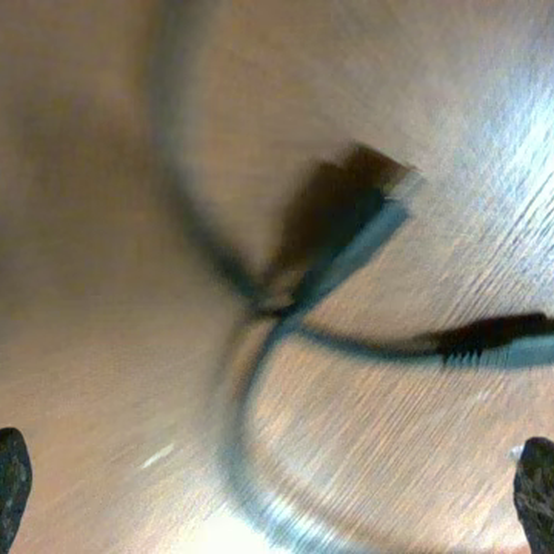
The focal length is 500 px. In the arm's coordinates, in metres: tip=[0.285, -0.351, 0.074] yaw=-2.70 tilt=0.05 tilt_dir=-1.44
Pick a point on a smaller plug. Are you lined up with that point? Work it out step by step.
Smaller plug: pixel (519, 340)
Where the gripper would land: (274, 295)
Gap right in the image ≈ 0.085 m
Gap up in the image ≈ -0.017 m
Image right, in the arm's axes = (cos(yaw), sin(yaw)) = (cos(-2.70), sin(-2.70)) = (-0.904, -0.427)
Image up, in the arm's axes = (-sin(yaw), cos(yaw)) = (0.427, -0.904)
Move = gap right × image right + gap up × image up = 0.085 × (-0.904, -0.427) + (-0.017) × (0.427, -0.904) = (-0.084, -0.021) m
Target = tip + move = (0.285, -0.351) + (-0.084, -0.021) = (0.201, -0.372) m
Distance to move = √((-0.084)² + (-0.021)²) = 0.087 m
Lined up (within 0.02 m)? 0.087 ≥ 0.02, so no
